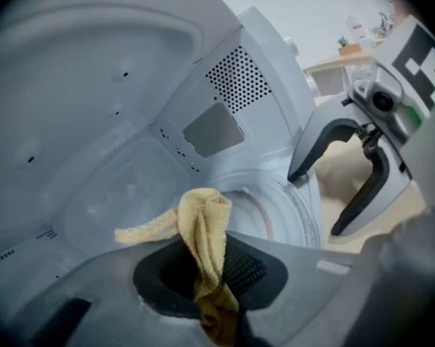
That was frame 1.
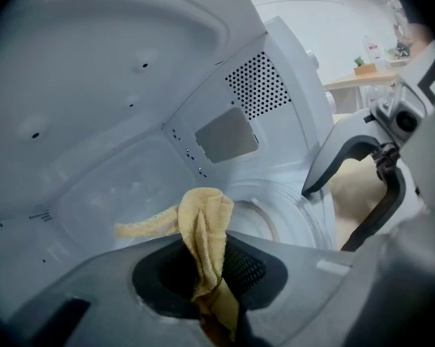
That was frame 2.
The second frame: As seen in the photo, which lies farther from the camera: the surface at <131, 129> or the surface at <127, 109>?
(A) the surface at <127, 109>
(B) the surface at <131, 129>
(B)
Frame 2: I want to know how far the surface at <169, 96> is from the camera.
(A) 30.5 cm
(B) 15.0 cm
(B)
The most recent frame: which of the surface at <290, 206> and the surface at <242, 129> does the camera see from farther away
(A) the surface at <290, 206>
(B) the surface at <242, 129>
(B)
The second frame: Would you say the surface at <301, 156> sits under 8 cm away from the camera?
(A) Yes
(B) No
(B)
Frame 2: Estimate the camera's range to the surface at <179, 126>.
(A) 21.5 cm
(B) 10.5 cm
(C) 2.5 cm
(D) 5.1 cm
(A)
